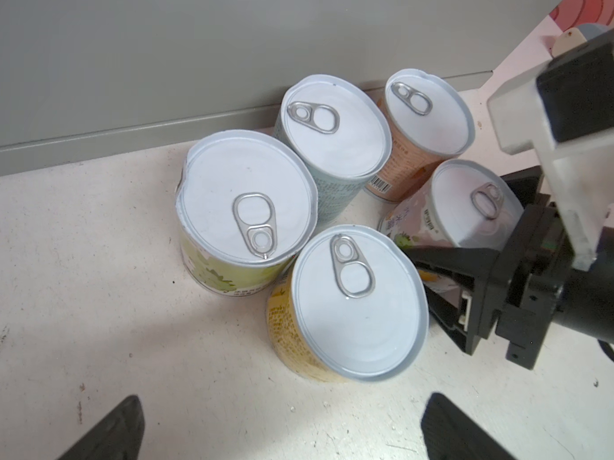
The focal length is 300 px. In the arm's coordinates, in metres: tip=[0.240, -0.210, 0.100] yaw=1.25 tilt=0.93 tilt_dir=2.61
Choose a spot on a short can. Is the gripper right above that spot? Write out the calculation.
Short can: pixel (246, 192)
Going straight down, the gripper lands at: (237, 406)
Gap right in the image ≈ -0.010 m, after correcting for the viewing angle (in raw pixels, the point is right of the landing spot)
Gap up in the image ≈ 0.096 m
Image right, in the arm's axes = (cos(yaw), sin(yaw)) = (cos(1.25), sin(1.25)) = (0.315, 0.949)
Image up, in the arm's axes = (-sin(yaw), cos(yaw)) = (-0.949, 0.315)
Move = gap right × image right + gap up × image up = -0.010 × (0.315, 0.949) + 0.096 × (-0.949, 0.315) = (-0.094, 0.021) m
Target = tip + move = (0.240, -0.210) + (-0.094, 0.021) = (0.146, -0.189) m
Distance to move = √((-0.094)² + 0.021²) = 0.096 m
Lined up (within 0.02 m)? 0.096 ≥ 0.02, so no
